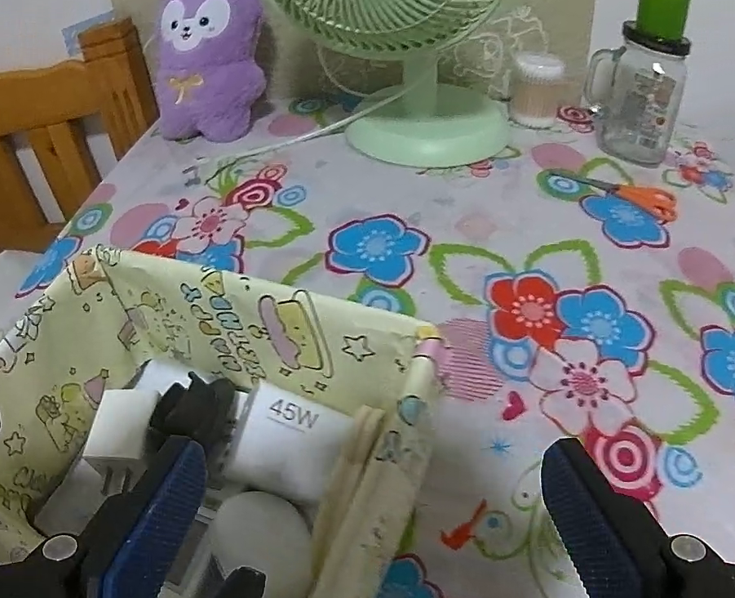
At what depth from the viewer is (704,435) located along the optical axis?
24.5 cm

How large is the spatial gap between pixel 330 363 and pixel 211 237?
22.6cm

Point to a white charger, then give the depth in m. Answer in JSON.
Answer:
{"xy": [294, 430], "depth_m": 0.217}

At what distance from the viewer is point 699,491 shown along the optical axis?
0.726 ft

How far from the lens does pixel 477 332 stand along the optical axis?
1.033 feet

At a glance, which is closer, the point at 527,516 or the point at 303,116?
the point at 527,516

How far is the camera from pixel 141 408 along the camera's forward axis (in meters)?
0.248

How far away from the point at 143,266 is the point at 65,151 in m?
0.566

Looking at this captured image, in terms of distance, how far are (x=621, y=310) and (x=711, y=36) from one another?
44.2 cm

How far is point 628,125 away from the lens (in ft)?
1.423

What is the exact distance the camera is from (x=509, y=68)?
543mm

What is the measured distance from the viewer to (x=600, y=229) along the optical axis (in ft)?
1.253

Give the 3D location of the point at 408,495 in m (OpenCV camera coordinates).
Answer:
(0.015, 0.072, 0.175)

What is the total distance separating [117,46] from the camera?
51.0cm

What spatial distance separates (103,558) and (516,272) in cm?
32.9

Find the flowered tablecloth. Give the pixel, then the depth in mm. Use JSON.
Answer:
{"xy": [661, 258], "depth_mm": 355}

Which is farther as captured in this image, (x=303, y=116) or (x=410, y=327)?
(x=303, y=116)

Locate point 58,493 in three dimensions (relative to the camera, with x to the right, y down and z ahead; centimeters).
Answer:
(-17.7, 10.9, 23.2)

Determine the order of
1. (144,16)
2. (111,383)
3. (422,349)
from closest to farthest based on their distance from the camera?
(422,349)
(111,383)
(144,16)
